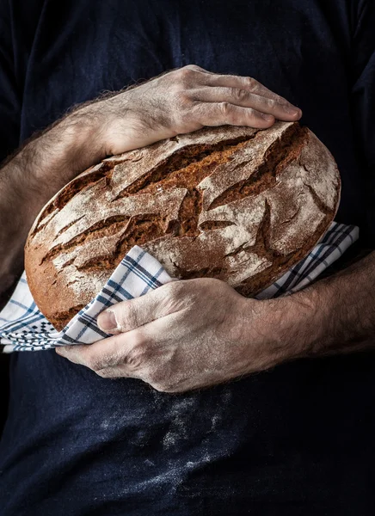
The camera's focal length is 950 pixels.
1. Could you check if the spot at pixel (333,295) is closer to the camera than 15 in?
No
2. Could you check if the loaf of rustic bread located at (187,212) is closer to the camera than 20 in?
No
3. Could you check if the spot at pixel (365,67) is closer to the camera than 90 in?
Yes
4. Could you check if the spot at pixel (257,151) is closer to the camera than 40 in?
Yes
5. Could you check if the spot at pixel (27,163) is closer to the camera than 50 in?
Yes
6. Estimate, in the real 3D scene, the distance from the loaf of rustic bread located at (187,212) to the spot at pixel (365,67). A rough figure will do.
The spot at pixel (365,67) lies at a distance from the loaf of rustic bread located at (187,212) of about 29 cm.
